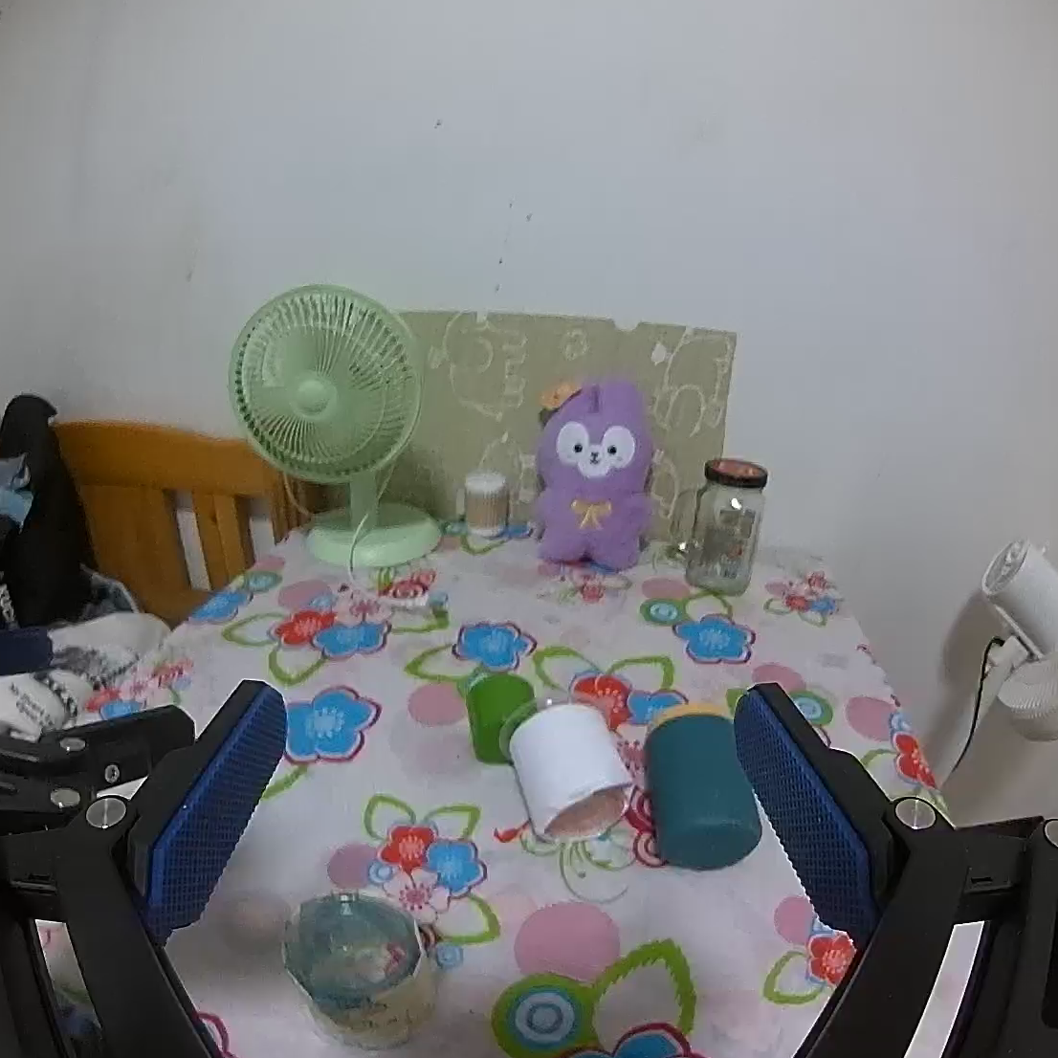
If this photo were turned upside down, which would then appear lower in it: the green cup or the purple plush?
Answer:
The purple plush.
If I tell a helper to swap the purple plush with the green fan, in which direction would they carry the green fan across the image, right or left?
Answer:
Right.
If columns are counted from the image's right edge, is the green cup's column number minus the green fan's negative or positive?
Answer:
Negative.
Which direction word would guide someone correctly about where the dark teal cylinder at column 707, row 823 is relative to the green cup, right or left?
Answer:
Right.
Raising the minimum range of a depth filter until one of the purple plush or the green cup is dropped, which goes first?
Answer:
The green cup.
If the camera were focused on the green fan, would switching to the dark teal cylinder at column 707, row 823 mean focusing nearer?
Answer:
Yes.
